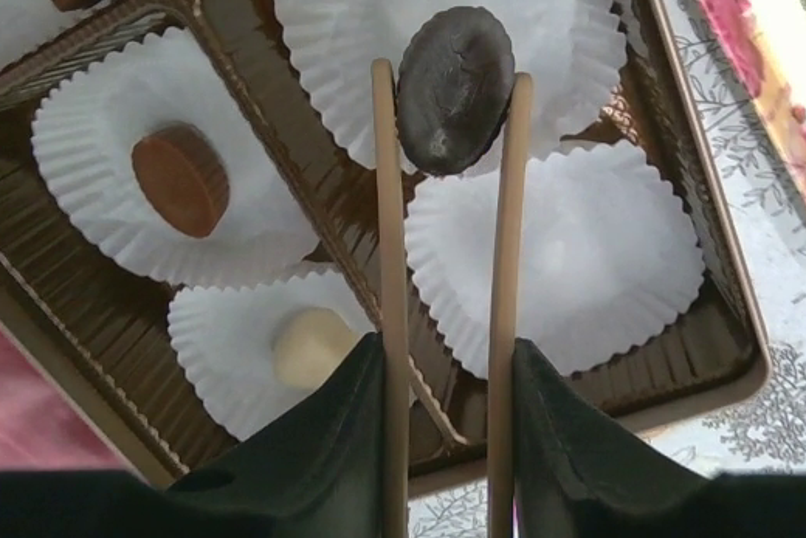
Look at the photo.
If the gripper drifted off the white paper cup seen at (152, 87) and ended up over the chocolate seen at (458, 62), which way did it drift, right or left?
Answer:
Right
Counting pixel columns from the left edge, does the white paper cup seen at (152, 87) sit in a lower-numbered column than the chocolate seen at (458, 62)?
Answer:
Yes
Suppose we store range-from-camera for the white paper cup seen at (152, 87) and the chocolate seen at (458, 62). Which gets the maximum of the two ranges, the white paper cup seen at (152, 87) or the chocolate seen at (458, 62)?
Answer:
The white paper cup
If the camera moved only as far as the white paper cup seen at (152, 87) is away, would it still fall short of the chocolate seen at (458, 62)?
Answer:
No
